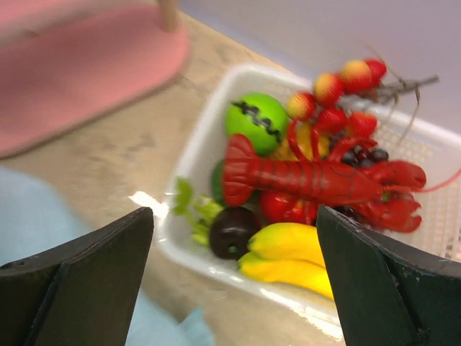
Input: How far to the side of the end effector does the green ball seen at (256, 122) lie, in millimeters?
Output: 24 right
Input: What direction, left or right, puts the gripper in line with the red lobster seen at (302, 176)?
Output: right
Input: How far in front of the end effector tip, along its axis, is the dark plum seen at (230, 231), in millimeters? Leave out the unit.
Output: 66
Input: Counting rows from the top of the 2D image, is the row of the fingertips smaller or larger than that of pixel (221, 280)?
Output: smaller
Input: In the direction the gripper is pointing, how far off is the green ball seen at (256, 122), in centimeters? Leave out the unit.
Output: 17.6
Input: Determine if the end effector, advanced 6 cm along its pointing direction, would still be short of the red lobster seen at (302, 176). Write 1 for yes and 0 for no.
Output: 1
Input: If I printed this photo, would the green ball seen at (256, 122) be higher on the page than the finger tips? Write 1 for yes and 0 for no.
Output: 1
